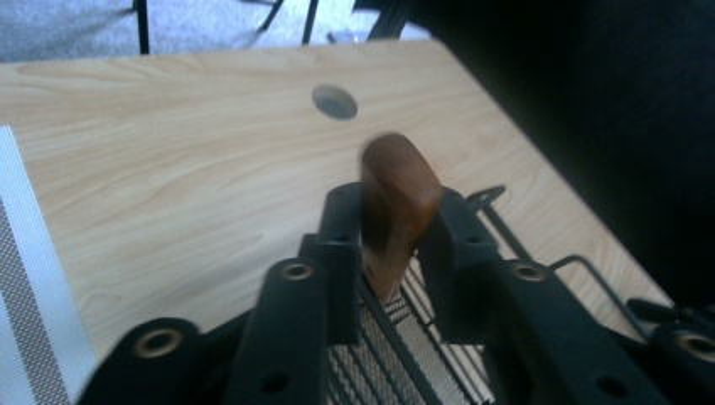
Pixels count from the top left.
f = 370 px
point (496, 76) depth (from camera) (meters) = 1.332
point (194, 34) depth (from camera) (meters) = 1.210
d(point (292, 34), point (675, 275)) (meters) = 1.488
